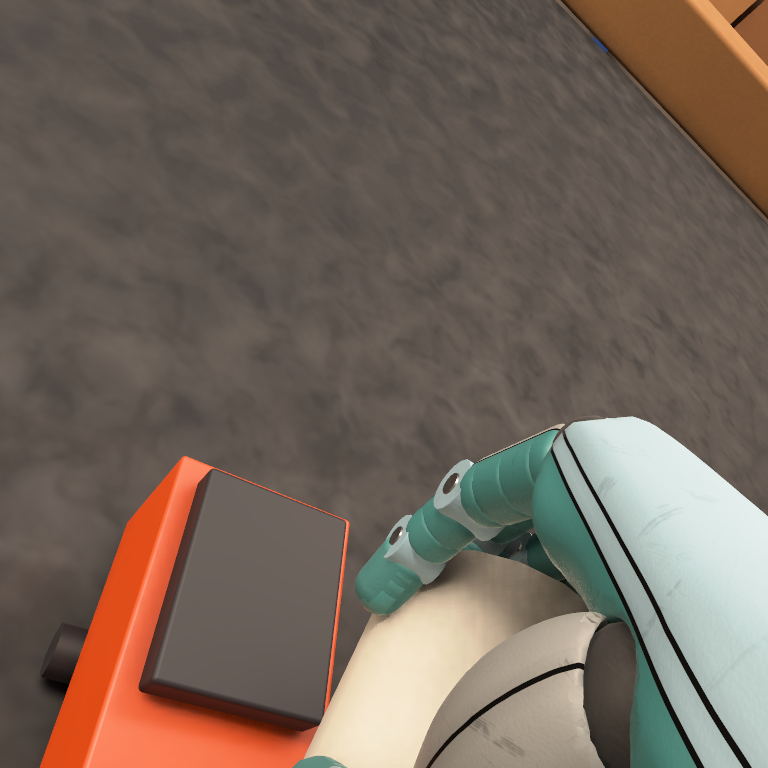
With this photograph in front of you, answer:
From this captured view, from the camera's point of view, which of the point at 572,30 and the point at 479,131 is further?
the point at 572,30

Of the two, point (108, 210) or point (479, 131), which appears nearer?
point (108, 210)

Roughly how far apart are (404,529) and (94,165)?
417mm

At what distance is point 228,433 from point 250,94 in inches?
13.94

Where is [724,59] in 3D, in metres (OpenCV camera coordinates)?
(0.650, -0.619, 1.291)

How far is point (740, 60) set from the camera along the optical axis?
128.3 cm

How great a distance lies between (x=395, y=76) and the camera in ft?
2.642

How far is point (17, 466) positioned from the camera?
1.190 ft

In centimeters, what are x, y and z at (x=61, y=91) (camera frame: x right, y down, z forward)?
(-23.9, -21.7, 50.2)

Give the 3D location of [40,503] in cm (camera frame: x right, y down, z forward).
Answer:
(-18.3, 6.4, 36.1)

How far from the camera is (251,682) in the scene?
0.254m

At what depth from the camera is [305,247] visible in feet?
1.884

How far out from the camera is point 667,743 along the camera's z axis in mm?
74

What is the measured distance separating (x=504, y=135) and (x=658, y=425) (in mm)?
428

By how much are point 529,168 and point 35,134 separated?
62.0cm

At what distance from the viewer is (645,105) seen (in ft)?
4.365

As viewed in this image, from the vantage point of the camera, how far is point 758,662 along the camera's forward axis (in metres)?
0.072

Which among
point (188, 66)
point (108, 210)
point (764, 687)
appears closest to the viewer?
point (764, 687)

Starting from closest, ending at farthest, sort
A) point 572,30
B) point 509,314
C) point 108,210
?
1. point 108,210
2. point 509,314
3. point 572,30

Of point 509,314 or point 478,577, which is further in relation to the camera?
point 509,314

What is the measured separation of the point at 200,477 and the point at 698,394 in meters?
0.746

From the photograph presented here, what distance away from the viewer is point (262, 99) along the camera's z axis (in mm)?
636

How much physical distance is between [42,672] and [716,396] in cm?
84.4
